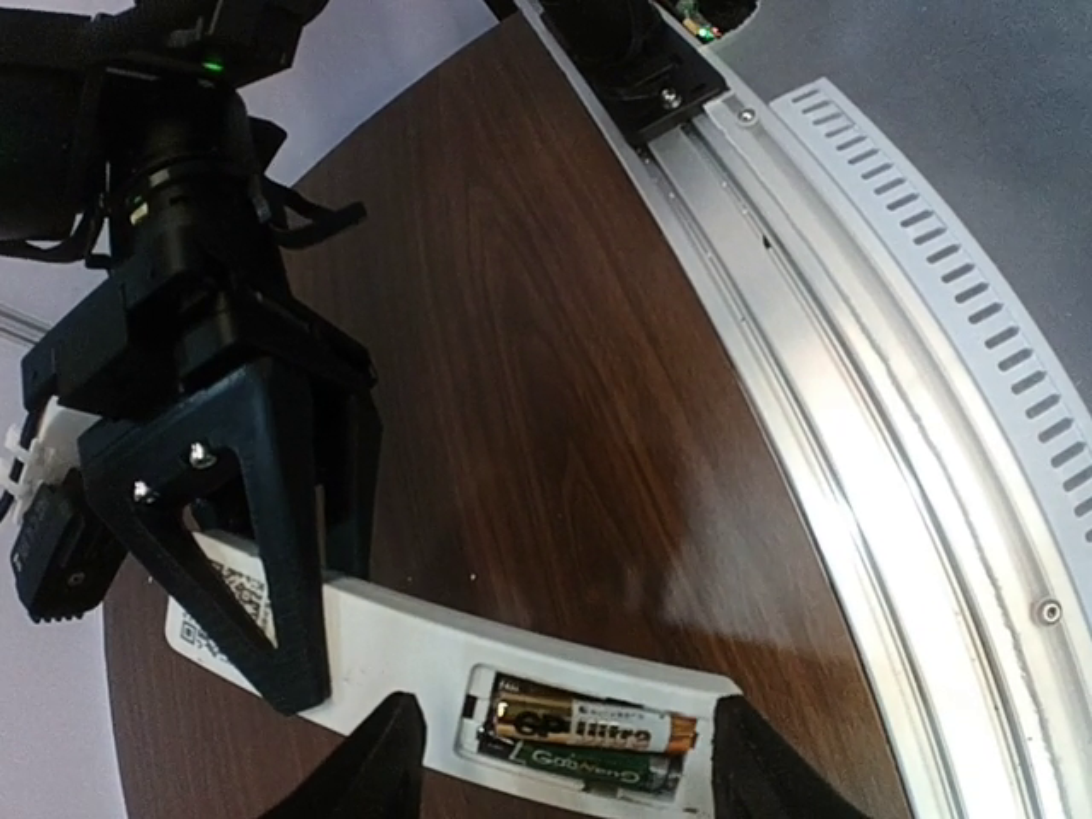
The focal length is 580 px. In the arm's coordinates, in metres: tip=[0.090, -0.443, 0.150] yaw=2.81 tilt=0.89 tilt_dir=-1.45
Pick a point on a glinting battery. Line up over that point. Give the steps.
Glinting battery: at (635, 772)
Spot straight below the gripper: (606, 711)
Gap right in the image ~ 0.004 m
Gap up in the image ~ -0.015 m
Image right, in the arm's axes = (cos(yaw), sin(yaw)) = (cos(2.81), sin(2.81)) = (-0.946, 0.326)
Image up, in the arm's axes = (-sin(yaw), cos(yaw)) = (-0.326, -0.946)
Move = gap right * image right + gap up * image up = 0.004 * (-0.946, 0.326) + (-0.015) * (-0.326, -0.946) = (0.001, 0.015) m
New position = tip + move = (0.090, -0.443) + (0.001, 0.015) = (0.091, -0.428) m
Length of the move = sqrt(0.001**2 + 0.015**2) = 0.015 m
Lined up to begin with (within 0.02 m)? 0.015 < 0.02, so yes
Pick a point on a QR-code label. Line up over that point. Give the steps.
QR-code label: at (248, 589)
Spot straight below the gripper: (606, 711)
Gap right in the image ~ -0.078 m
Gap up in the image ~ 0.022 m
Image right, in the arm's axes = (cos(yaw), sin(yaw)) = (cos(2.81), sin(2.81)) = (-0.946, 0.326)
Image up, in the arm's axes = (-sin(yaw), cos(yaw)) = (-0.326, -0.946)
Move = gap right * image right + gap up * image up = -0.078 * (-0.946, 0.326) + 0.022 * (-0.326, -0.946) = (0.067, -0.046) m
New position = tip + move = (0.090, -0.443) + (0.067, -0.046) = (0.157, -0.489) m
Length of the move = sqrt(0.067**2 + (-0.046)**2) = 0.081 m
Lined up to begin with (within 0.02 m)? 0.081 >= 0.02, so no
